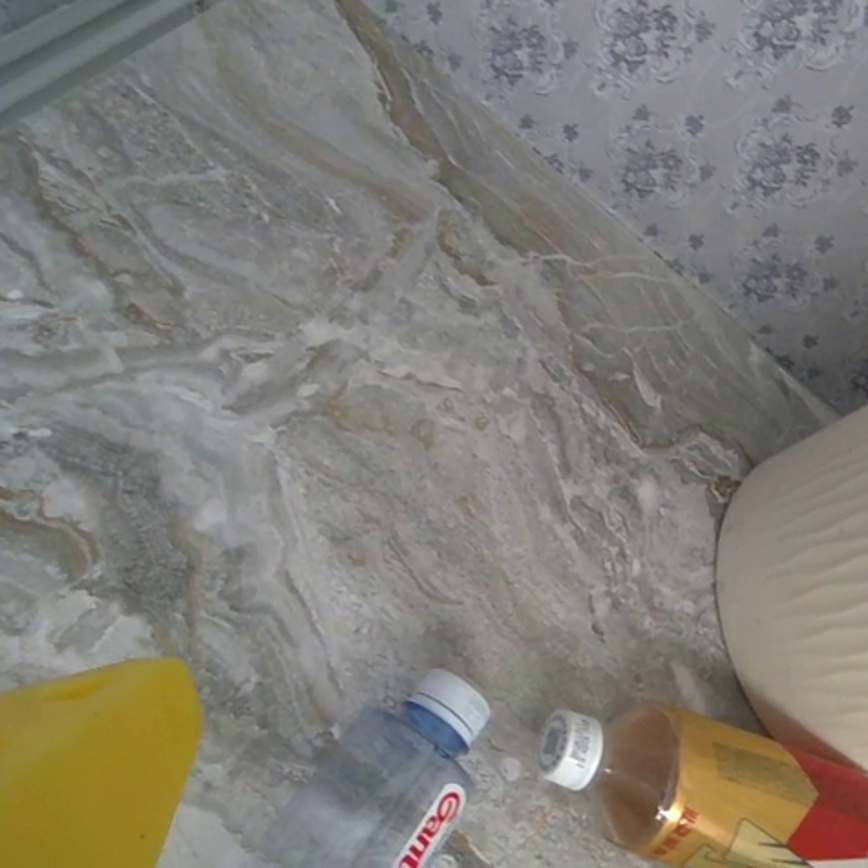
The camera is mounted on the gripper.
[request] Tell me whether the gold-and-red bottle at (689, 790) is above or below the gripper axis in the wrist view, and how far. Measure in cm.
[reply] 19.4 cm down
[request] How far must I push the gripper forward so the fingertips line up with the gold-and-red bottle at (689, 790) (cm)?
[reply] 13.7 cm
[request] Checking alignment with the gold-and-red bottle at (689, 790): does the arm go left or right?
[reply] Right
